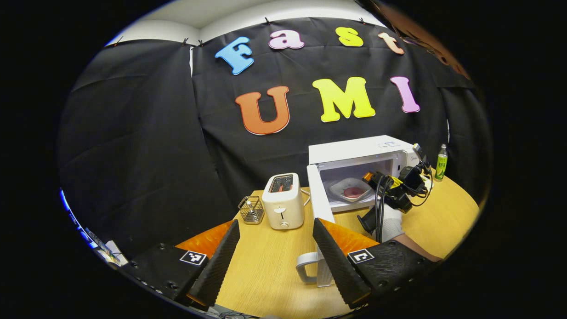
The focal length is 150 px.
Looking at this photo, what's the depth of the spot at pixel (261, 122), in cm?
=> Around 82.2 cm
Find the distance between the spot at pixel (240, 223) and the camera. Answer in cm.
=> Around 55.6 cm
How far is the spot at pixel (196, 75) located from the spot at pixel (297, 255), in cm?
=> Around 128.0 cm
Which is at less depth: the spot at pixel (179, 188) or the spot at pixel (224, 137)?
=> The spot at pixel (179, 188)
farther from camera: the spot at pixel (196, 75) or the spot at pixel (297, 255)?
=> The spot at pixel (196, 75)
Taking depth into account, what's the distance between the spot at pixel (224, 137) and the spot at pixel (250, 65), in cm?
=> Around 56.3 cm
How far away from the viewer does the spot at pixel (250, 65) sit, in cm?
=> Around 74.0 cm
